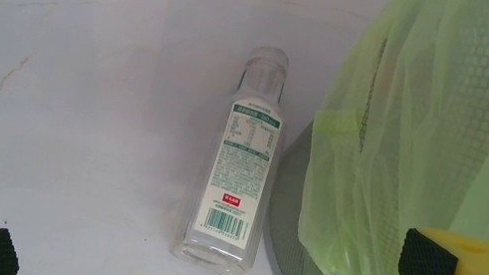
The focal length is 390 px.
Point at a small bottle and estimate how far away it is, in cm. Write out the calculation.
Pixel: (236, 163)
Endpoints: (214, 148), (275, 170)
Span in pixels = √((275 - 214)² + (170 - 148)²) = 65 px
Real span ≈ 5.0 cm
Depth = focal length · real span / span in pixels = 390 · 5.0 / 65 = 30.0 cm
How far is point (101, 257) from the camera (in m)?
0.299
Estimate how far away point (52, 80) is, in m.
0.357
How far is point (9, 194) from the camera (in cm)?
30.5
